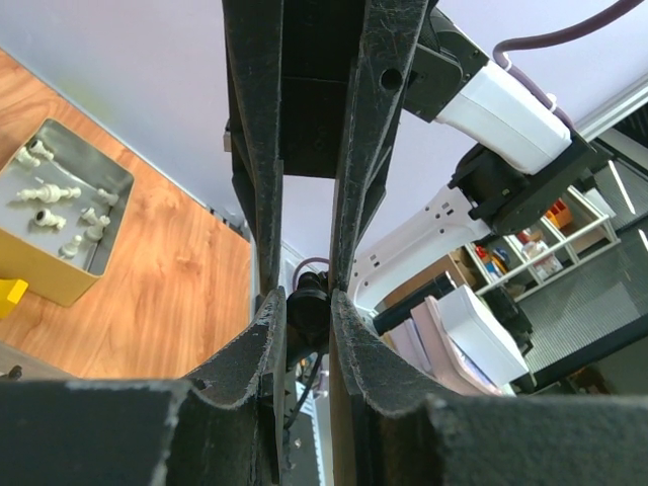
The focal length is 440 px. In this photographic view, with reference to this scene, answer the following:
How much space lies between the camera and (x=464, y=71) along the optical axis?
301mm

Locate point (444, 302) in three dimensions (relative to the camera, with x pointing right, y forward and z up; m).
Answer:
(0.234, 0.851, -0.115)

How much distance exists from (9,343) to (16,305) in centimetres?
3.8

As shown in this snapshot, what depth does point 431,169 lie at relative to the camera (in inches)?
32.87

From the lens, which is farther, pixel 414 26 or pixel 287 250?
pixel 287 250

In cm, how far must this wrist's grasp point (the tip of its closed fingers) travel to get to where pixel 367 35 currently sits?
9.4

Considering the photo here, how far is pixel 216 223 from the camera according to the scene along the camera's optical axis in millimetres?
732

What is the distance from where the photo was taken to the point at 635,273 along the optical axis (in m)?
4.144

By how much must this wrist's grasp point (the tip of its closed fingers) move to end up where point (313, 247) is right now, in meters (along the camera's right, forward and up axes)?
(-0.018, 0.780, 0.009)

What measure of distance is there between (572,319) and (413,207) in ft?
13.504

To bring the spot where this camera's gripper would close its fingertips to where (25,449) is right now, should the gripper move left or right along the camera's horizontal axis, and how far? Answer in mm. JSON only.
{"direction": "left", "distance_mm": 17}

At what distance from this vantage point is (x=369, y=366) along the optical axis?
0.276 feet

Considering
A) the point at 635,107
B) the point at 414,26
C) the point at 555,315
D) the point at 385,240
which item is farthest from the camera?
the point at 555,315

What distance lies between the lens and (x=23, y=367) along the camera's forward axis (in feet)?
1.039

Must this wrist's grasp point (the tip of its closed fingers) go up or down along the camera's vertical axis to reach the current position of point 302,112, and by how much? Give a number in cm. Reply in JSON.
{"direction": "up", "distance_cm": 7.6}

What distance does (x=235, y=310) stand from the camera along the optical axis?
621mm

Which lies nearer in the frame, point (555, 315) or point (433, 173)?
point (433, 173)

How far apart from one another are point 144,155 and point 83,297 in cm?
39.5

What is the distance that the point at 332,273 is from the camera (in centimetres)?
15.8

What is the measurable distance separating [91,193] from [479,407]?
56.9 cm

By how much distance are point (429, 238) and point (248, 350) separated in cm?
44.6

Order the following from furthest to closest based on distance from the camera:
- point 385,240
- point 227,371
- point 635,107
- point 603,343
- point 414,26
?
point 603,343
point 635,107
point 385,240
point 414,26
point 227,371

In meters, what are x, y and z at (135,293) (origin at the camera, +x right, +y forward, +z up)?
(-0.213, 0.486, -0.056)

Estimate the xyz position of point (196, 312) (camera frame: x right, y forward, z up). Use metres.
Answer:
(-0.162, 0.553, -0.088)

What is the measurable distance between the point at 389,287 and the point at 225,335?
22.2 centimetres

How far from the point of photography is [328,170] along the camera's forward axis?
0.709 feet

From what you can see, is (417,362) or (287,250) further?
(287,250)
